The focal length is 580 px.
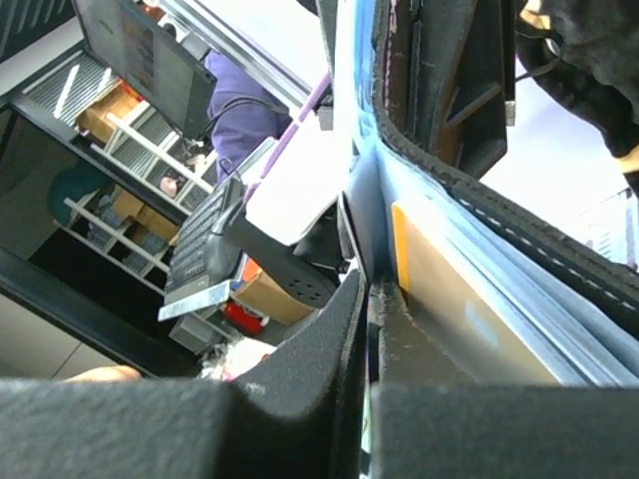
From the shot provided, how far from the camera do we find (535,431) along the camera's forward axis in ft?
0.103

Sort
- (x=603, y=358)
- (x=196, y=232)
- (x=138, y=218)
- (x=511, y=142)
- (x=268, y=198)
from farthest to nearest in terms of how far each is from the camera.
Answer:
(x=138, y=218) → (x=196, y=232) → (x=511, y=142) → (x=268, y=198) → (x=603, y=358)

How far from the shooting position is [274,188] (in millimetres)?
471

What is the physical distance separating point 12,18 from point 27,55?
0.366m

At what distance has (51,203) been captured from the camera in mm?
4653

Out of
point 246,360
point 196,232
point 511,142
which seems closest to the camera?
point 511,142

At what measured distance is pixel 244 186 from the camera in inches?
29.30

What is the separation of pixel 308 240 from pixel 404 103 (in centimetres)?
38.3

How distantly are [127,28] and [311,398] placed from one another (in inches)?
27.09

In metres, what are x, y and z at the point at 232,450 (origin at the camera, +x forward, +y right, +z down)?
(0.040, -0.006, 0.014)

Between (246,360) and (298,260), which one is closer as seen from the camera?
(298,260)

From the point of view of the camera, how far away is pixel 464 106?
18.5cm

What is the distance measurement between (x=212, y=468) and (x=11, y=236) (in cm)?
491.9

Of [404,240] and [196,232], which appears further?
[196,232]

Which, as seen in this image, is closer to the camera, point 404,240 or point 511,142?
point 404,240

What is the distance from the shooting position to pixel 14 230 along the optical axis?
448.1 centimetres

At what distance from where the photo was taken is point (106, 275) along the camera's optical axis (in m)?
4.617

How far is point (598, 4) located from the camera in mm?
382

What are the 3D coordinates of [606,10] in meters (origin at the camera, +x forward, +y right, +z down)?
(0.382, 0.207, -0.166)

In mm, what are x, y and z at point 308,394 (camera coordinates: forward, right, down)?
(74, -1, 20)

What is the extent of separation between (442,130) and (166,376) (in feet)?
14.364

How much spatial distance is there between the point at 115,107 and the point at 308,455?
4697mm

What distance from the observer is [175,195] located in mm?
4592
